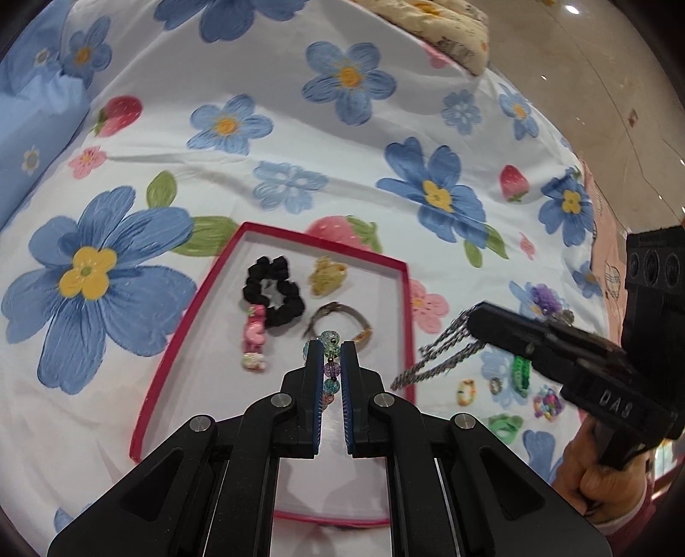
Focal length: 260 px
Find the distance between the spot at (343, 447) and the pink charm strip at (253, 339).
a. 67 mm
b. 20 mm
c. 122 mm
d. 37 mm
c. 122 mm

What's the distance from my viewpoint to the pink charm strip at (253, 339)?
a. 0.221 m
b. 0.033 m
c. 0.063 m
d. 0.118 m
a. 0.221 m

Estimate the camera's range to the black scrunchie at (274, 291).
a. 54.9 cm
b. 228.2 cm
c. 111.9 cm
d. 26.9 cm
d. 26.9 cm

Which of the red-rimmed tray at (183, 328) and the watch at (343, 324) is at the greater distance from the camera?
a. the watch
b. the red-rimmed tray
a. the watch

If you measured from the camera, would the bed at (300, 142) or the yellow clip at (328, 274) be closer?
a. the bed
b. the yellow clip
b. the yellow clip

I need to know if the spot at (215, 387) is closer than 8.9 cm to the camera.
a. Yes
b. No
b. No

